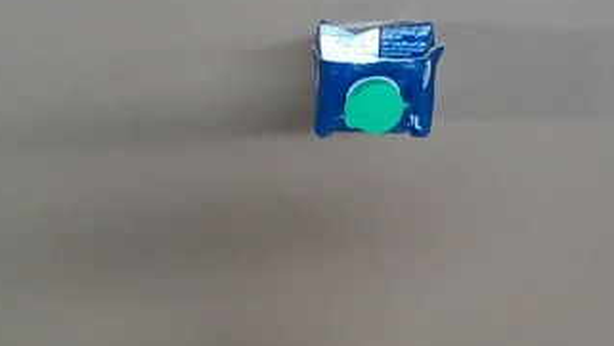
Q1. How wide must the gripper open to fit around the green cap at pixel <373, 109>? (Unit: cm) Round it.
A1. 3 centimeters

